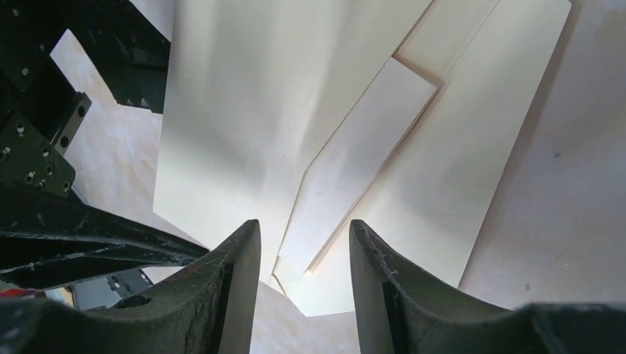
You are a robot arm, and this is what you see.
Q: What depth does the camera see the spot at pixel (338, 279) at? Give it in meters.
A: Seen from the camera, the spot at pixel (338, 279) lies at a depth of 0.212 meters.
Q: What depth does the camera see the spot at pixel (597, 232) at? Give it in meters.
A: Seen from the camera, the spot at pixel (597, 232) lies at a depth of 0.120 meters.
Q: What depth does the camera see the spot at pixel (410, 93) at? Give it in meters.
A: Seen from the camera, the spot at pixel (410, 93) lies at a depth of 0.143 meters.
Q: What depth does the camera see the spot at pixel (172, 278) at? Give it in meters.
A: Seen from the camera, the spot at pixel (172, 278) lies at a depth of 0.089 meters.
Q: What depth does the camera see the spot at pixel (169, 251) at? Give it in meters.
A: Seen from the camera, the spot at pixel (169, 251) lies at a depth of 0.153 meters.
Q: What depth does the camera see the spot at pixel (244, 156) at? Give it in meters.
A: Seen from the camera, the spot at pixel (244, 156) lies at a depth of 0.198 meters.
